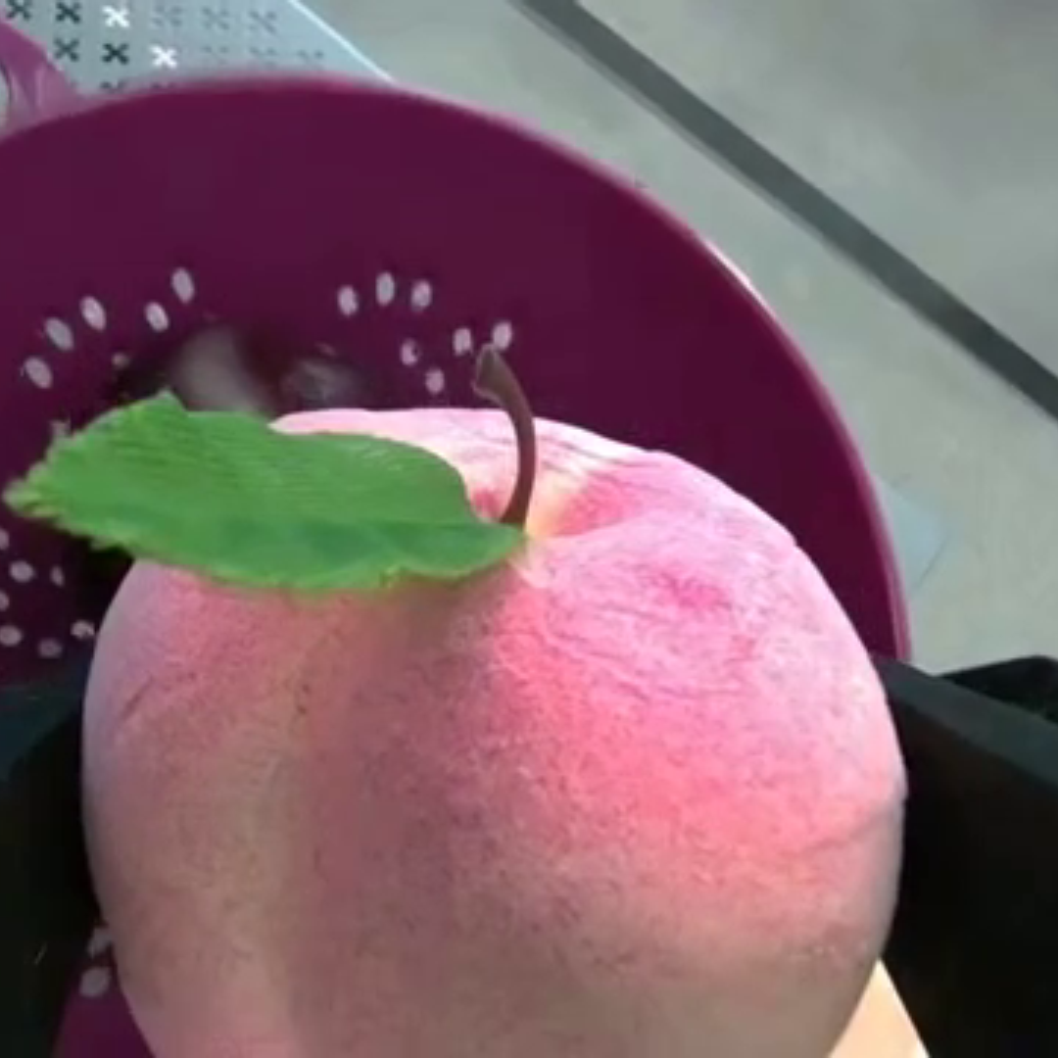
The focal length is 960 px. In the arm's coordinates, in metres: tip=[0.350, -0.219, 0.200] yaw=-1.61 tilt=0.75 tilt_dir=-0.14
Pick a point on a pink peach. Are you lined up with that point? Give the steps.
Pink peach: pixel (486, 768)
Spot straight below the gripper: (488, 686)
Error right in the image ≈ -0.007 m
Error up in the image ≈ -0.014 m
Image right, in the arm's axes = (cos(yaw), sin(yaw)) = (cos(-1.61), sin(-1.61)) = (-0.039, -0.999)
Image up, in the arm's axes = (-sin(yaw), cos(yaw)) = (0.999, -0.039)
Move = error right · image right + error up · image up = -0.007 · (-0.039, -0.999) + (-0.014) · (0.999, -0.039) = (-0.014, 0.008) m
New position = tip + move = (0.350, -0.219) + (-0.014, 0.008) = (0.336, -0.211) m
Length of the move = √((-0.014)² + 0.008²) = 0.016 m
Lined up (within 0.02 m)? 0.016 < 0.02, so yes
